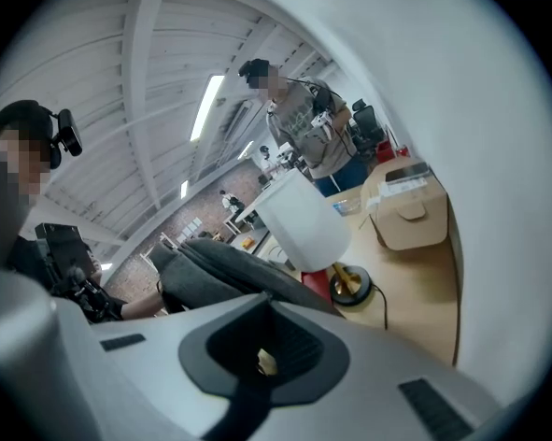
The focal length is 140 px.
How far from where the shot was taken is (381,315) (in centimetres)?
26.4

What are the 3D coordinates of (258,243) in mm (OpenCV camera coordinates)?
(-159, 206, 1241)

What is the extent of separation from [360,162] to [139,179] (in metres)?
4.025

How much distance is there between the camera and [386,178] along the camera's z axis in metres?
0.424

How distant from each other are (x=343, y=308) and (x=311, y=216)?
315mm

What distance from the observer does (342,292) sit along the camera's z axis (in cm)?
37.4

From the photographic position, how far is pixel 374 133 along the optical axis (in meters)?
2.173

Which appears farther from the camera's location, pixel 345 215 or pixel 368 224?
pixel 345 215

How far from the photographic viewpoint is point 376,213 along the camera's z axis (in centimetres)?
36.3

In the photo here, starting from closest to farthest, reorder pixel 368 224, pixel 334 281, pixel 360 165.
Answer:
pixel 334 281 < pixel 368 224 < pixel 360 165

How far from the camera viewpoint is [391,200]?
35.2 centimetres

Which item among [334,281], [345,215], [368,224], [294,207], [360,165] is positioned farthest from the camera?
[360,165]

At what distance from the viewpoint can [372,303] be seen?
0.306 metres

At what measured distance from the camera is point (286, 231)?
0.811ft

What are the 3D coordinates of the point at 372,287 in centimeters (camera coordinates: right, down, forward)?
(27.9, 19.0, 33.9)

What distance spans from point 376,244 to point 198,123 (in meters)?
2.722

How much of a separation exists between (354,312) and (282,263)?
37.5 centimetres

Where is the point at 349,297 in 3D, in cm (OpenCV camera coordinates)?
(21.2, 21.8, 34.7)

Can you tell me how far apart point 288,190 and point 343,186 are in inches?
36.11

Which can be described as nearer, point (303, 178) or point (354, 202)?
point (303, 178)

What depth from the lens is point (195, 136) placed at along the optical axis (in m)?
2.126

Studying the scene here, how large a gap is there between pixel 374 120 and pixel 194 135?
11.240 ft

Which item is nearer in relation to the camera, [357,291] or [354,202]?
[357,291]
